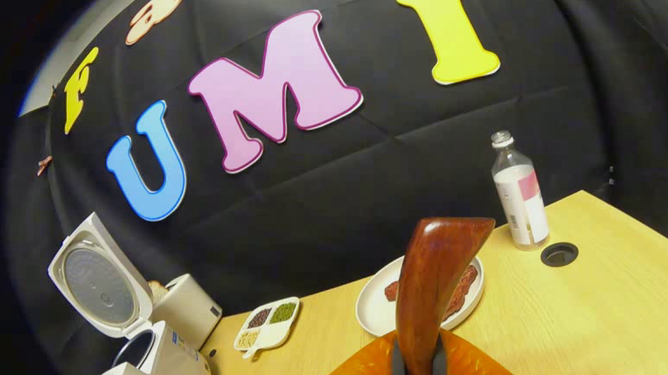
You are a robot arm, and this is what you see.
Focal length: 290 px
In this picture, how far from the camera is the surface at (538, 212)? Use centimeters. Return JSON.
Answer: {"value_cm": 29.7}
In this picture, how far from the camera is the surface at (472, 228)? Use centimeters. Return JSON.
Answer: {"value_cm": 7.9}
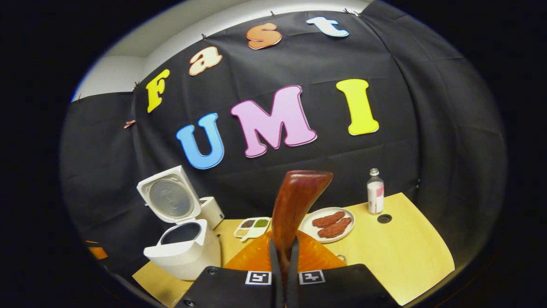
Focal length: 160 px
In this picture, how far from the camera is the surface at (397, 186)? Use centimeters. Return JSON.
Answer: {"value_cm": 59.3}
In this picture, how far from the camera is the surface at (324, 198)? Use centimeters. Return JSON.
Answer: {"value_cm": 69.8}
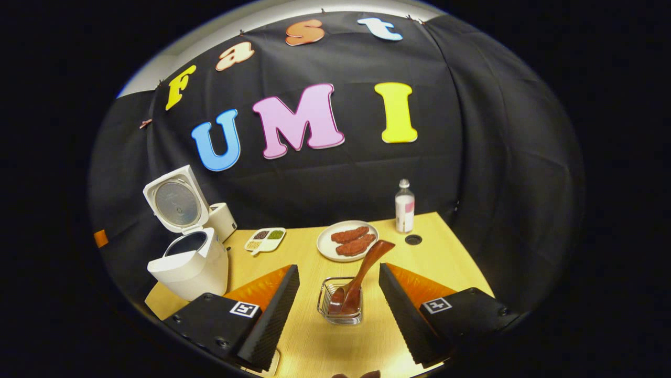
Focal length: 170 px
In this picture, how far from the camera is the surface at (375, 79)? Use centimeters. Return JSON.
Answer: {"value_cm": 52.3}
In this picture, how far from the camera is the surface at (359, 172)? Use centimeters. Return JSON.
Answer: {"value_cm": 68.6}
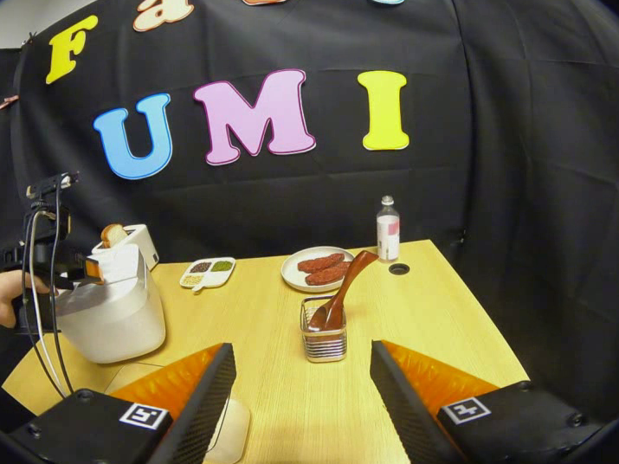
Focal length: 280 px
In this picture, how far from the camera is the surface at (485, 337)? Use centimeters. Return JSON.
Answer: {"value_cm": 41.0}
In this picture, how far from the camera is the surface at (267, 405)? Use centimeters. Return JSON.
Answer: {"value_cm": 35.9}
